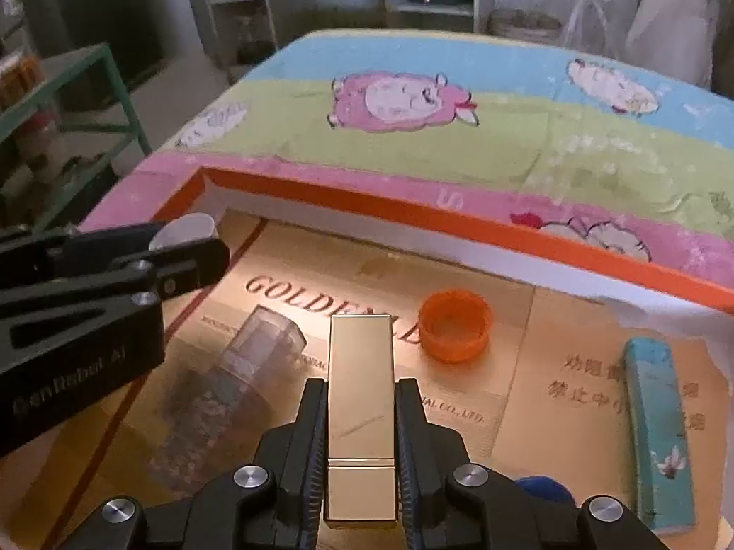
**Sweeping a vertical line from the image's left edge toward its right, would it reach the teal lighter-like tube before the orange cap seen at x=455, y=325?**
no

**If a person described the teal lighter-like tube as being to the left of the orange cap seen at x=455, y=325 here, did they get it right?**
no

